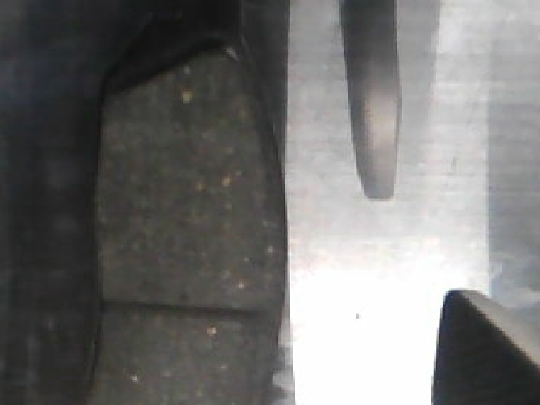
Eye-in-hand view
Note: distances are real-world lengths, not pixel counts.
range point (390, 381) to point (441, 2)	3.1 inches.
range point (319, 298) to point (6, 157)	2.7 inches.
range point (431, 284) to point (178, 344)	2.1 inches.
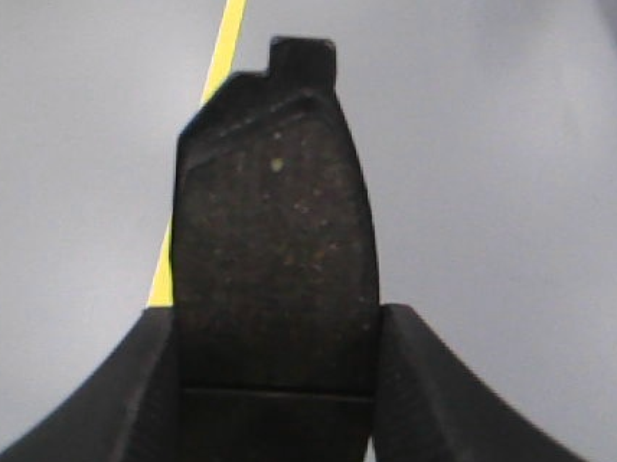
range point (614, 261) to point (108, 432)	55.0 inches.
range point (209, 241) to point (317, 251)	0.7 inches.
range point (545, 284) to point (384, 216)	12.7 inches.
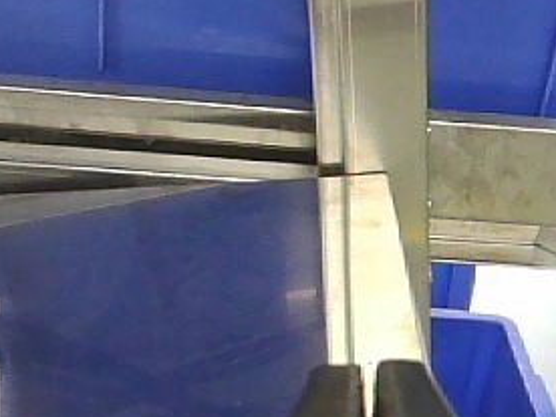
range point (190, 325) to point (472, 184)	10.1 inches.
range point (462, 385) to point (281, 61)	27.3 inches.
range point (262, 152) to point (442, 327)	24.8 inches.
